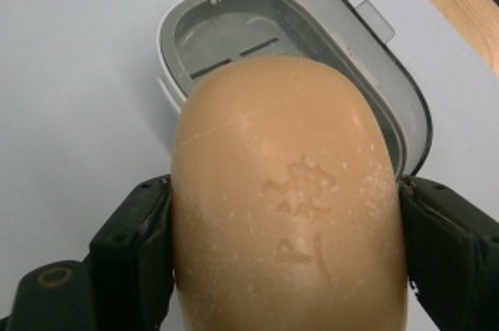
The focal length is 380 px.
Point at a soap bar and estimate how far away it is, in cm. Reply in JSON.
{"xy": [289, 247], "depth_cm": 7.4}
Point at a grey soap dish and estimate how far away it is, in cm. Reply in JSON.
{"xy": [258, 14], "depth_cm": 19.0}
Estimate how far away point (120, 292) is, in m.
0.070
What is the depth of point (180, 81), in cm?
15.0
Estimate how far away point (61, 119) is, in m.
0.197
